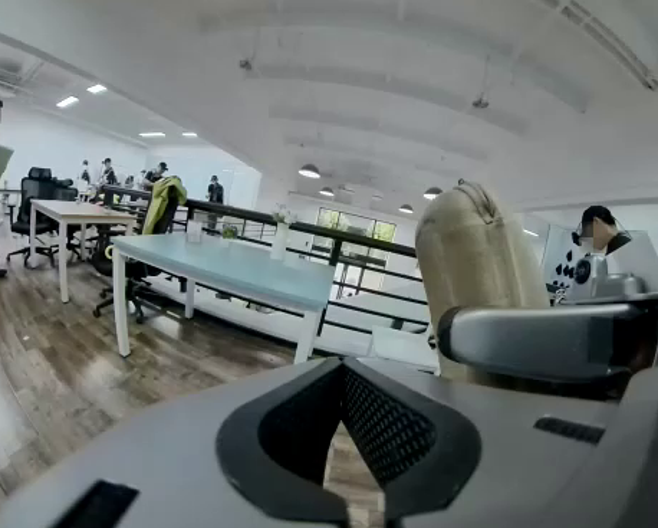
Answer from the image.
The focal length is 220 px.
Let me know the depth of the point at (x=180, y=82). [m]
roughly 2.178 metres

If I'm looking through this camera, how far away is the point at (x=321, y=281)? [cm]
roughly 109.7 centimetres

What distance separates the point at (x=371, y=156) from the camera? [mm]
roughly 5052 millimetres

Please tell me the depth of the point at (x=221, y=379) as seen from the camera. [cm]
roughly 117.9 centimetres

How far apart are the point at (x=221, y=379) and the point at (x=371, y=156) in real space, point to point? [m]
roughly 5.459 metres

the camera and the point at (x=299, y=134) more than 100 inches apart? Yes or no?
yes

